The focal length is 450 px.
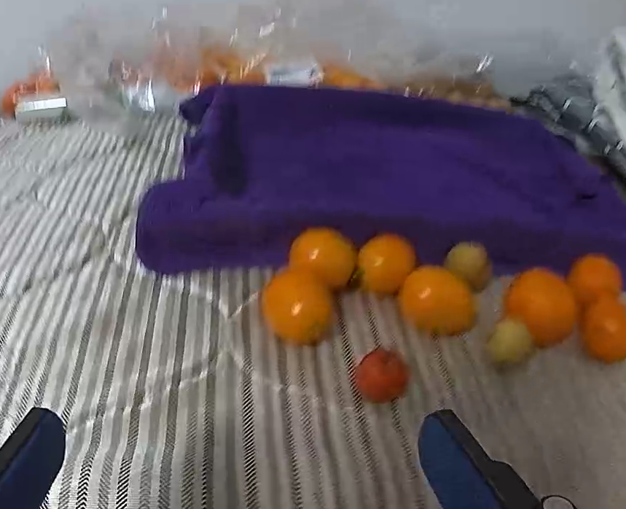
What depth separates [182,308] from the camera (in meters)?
0.219

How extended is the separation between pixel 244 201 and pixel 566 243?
0.207 metres

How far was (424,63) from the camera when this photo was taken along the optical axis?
0.460m

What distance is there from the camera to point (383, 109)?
403 millimetres

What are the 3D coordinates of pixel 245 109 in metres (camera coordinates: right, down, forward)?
(-0.056, -0.128, 0.376)

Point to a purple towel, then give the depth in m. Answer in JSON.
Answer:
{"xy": [380, 174], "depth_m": 0.338}

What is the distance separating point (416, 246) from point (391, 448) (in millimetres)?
116

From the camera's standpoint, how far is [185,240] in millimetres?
226

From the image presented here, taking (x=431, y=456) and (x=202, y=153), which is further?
(x=202, y=153)

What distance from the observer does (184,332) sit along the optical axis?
0.681ft

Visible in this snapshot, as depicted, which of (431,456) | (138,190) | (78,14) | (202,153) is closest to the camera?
(431,456)

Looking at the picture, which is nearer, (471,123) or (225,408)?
(225,408)

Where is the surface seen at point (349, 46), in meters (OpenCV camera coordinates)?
(0.046, -0.229, 0.458)

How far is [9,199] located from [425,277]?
29.6cm

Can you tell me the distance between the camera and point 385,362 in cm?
18.5

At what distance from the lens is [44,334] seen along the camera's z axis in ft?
0.633

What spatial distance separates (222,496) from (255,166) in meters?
0.238

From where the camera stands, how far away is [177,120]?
401mm

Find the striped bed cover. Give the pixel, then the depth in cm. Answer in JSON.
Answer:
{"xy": [118, 365], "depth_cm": 18.7}
